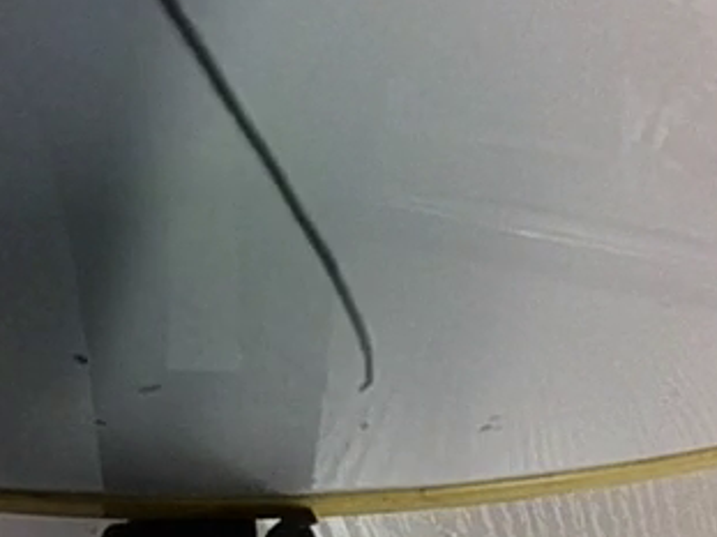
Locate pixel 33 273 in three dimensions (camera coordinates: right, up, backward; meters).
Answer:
(-0.048, -0.001, -0.109)

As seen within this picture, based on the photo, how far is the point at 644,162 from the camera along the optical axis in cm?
14.4

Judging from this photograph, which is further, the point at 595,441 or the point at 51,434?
the point at 595,441

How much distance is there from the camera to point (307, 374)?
12.3cm

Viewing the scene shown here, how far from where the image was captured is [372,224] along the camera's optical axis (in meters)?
0.126

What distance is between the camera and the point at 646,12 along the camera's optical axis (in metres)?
0.146

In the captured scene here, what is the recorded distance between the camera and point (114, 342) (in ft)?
0.372

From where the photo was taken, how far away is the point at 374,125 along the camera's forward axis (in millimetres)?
126

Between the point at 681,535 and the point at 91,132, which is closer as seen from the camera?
the point at 91,132

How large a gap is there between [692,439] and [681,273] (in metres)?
0.033

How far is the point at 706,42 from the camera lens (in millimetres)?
151

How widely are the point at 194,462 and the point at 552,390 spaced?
0.063 meters

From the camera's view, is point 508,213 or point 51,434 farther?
point 508,213

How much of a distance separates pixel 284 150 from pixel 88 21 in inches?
1.45

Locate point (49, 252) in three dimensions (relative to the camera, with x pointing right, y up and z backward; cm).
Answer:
(-4.6, 0.2, -11.0)

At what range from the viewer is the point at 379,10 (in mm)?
127

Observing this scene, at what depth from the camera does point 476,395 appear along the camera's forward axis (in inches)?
5.22

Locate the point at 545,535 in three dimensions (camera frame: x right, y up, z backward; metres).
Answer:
(0.034, -0.048, -0.134)

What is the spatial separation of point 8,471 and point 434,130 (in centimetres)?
8.7

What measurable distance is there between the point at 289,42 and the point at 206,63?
1.4 centimetres

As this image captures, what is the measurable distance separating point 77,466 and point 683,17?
5.58 inches
